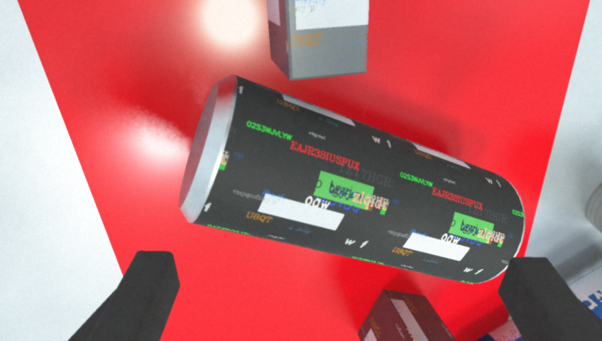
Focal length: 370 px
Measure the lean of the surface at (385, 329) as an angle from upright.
0 deg

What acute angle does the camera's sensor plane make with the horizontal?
29 deg

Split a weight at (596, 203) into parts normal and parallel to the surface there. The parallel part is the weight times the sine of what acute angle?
80 deg

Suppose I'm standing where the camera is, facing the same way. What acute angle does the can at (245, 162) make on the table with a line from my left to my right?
24 deg

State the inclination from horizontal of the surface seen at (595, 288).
77 deg

